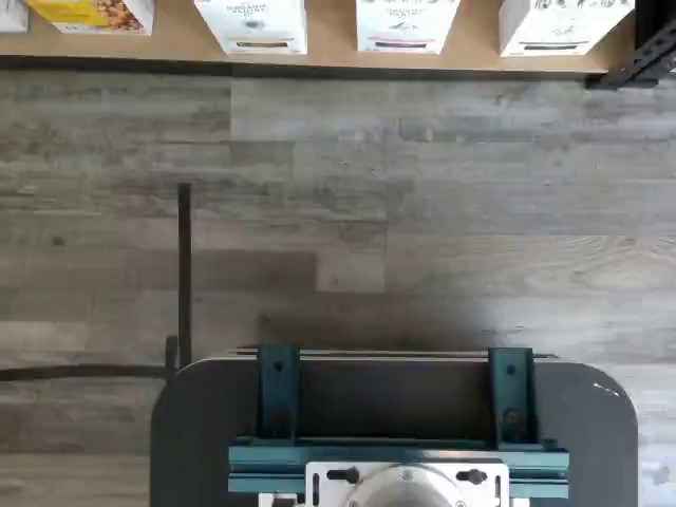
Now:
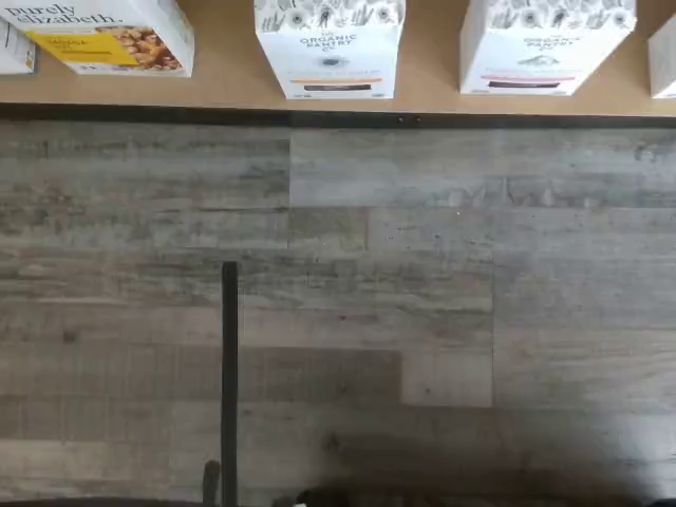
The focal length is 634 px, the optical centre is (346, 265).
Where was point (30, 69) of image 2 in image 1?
[24, 28]
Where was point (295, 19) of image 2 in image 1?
out of view
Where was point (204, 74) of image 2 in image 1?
[161, 33]
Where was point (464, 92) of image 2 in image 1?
[360, 50]
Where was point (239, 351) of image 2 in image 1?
[192, 250]
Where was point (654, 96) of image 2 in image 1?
[501, 55]
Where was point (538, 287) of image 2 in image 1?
[420, 203]
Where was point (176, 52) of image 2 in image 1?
[139, 16]
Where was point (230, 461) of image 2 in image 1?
[186, 335]
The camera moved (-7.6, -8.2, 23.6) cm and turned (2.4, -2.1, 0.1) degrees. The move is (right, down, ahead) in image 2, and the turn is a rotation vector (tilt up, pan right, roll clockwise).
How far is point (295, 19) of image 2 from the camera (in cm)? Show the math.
In image 1: out of view, so can't triangulate
Depth: about 52.9 cm
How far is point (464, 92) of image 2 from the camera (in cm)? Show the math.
In image 1: (360, 50)
Lens distortion: small
Without the rotation = (360, 50) rotated by (-2.4, 2.1, -0.1) degrees = (383, 79)
Parallax in x = 383 - 464 = -81 px
Pixels from centre = 383 - 346 = 37 px
Depth = (focal length * move right - pixels from centre * move ahead) / parallax = (634 * (-7.6) - 37 * 23.6) / (-81) = (-4818.4 - 873.2) / (-81) = -5691.6 / (-81) = 70.3 cm
